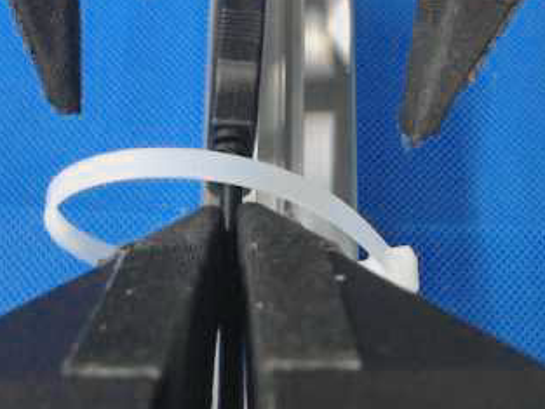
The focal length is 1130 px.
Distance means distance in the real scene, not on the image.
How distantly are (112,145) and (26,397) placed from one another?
0.561 ft

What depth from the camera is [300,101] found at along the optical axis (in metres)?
0.22

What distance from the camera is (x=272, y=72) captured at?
22.7 cm

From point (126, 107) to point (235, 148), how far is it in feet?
0.27

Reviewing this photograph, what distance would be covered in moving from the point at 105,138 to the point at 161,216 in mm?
23

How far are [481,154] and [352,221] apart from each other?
83 mm

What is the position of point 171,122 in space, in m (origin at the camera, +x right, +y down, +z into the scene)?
(-0.022, -0.018, 0.247)

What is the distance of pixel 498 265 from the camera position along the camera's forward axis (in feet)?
0.77

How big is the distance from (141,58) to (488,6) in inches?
5.47

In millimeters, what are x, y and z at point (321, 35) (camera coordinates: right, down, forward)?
(10, -34, 227)

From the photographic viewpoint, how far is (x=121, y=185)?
239mm

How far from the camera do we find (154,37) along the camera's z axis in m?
0.26

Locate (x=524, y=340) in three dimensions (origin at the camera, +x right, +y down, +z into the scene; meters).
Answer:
(0.050, 0.027, 0.228)

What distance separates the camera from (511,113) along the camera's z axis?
0.25 metres

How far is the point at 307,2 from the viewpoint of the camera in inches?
9.08

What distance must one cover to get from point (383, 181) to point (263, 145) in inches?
1.43

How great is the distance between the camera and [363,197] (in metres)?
0.24

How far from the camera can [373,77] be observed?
0.836 feet
